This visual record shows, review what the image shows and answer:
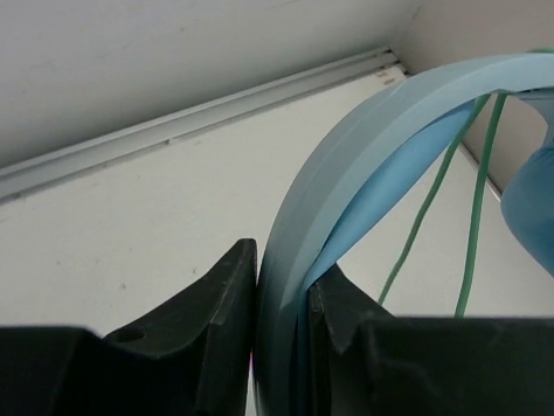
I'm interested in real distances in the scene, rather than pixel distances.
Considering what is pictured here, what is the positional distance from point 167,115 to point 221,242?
22.8 cm

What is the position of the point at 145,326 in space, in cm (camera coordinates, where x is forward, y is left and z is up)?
(8.0, 2.2, -2.0)

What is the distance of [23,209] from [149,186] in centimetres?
15.5

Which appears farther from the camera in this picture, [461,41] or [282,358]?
[461,41]

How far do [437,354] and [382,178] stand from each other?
0.296 feet

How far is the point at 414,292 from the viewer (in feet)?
2.244

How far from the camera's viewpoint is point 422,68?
92.3cm

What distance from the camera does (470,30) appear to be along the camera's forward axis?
0.798 meters

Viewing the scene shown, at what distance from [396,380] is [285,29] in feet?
2.434

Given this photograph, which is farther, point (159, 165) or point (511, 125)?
point (511, 125)

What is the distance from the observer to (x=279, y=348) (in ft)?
0.384

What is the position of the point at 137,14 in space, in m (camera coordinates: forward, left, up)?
(0.535, 0.163, 0.227)

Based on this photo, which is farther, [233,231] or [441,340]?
[233,231]

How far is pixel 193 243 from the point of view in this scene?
24.53 inches

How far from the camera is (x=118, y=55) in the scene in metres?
0.574

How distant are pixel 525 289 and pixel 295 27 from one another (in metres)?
0.575

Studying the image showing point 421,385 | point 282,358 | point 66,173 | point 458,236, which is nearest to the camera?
point 421,385

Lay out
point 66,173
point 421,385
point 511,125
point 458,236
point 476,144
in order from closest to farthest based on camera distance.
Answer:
point 421,385
point 66,173
point 458,236
point 511,125
point 476,144

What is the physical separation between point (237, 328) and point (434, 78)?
82 millimetres

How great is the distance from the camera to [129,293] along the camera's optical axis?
0.574 meters

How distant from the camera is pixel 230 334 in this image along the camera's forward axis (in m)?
0.085

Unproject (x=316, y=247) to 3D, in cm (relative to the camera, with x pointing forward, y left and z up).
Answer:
(11.3, -1.0, -1.0)

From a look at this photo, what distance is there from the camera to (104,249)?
1.929ft
